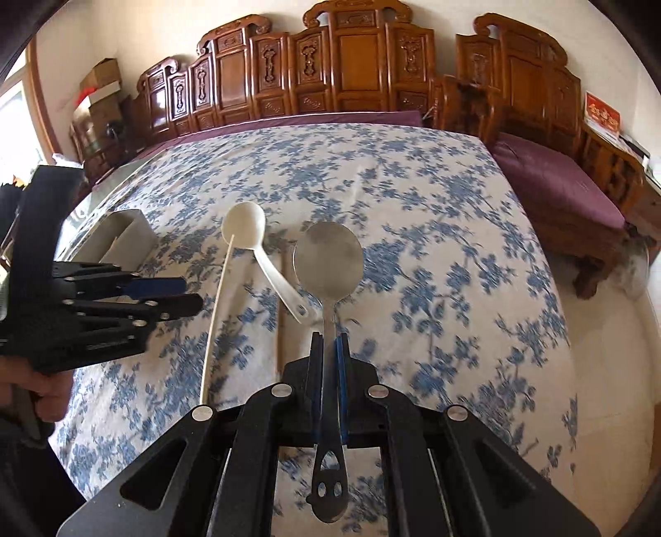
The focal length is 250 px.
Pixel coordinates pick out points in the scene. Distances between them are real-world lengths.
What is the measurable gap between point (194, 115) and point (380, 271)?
1.69 metres

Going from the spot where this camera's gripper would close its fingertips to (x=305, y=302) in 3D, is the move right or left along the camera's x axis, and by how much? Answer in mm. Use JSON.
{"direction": "left", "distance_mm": 21}

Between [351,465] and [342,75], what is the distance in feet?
4.38

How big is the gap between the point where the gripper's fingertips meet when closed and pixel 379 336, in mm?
72

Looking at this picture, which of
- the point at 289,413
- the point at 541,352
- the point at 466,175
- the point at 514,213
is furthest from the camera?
the point at 466,175

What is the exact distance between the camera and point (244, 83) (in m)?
1.04

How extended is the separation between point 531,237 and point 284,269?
0.980 feet

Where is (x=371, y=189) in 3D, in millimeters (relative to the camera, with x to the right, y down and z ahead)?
(56, -119, 322)

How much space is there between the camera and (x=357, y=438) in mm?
65

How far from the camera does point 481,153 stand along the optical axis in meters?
0.40

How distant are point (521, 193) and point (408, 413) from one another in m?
0.76

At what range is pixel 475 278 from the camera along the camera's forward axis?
213 mm

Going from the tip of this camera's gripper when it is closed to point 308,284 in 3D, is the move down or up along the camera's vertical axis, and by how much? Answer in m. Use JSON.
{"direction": "up", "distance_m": 0.033}

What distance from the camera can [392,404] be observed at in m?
0.07

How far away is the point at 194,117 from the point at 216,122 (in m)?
0.21

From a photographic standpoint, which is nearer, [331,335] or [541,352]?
[331,335]

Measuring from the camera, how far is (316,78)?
956mm

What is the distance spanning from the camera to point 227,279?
245mm

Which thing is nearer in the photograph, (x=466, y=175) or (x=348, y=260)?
(x=348, y=260)

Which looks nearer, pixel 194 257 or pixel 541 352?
pixel 541 352

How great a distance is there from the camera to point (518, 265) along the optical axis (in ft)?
0.71

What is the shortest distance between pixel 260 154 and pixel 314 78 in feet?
2.91

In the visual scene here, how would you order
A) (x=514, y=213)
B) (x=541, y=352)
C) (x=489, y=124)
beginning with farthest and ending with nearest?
1. (x=489, y=124)
2. (x=514, y=213)
3. (x=541, y=352)

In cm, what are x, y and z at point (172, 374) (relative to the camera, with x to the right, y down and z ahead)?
(-13.6, 8.3, 18.0)

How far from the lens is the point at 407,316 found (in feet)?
0.65

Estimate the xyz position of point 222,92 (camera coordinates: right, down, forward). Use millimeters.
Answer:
(-619, -1082, 1091)

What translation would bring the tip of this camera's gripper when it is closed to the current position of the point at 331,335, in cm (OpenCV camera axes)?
(0.0, -0.9, -0.9)
